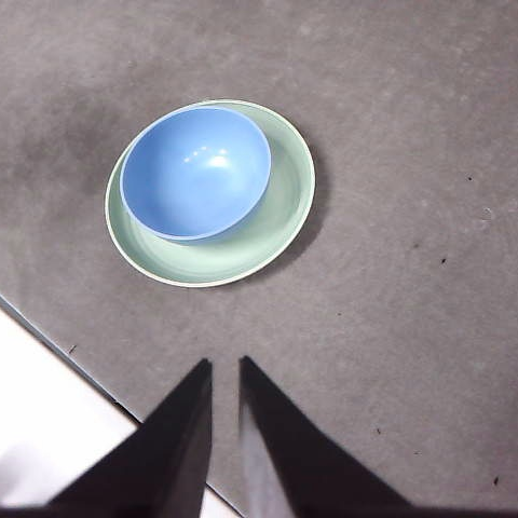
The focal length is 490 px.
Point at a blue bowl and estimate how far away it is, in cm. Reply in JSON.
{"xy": [196, 166], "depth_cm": 46.9}
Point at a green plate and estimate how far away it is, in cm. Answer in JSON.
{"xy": [210, 263], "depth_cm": 43.4}
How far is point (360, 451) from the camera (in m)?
0.36
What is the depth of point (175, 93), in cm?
54.0
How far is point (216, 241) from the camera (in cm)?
41.6
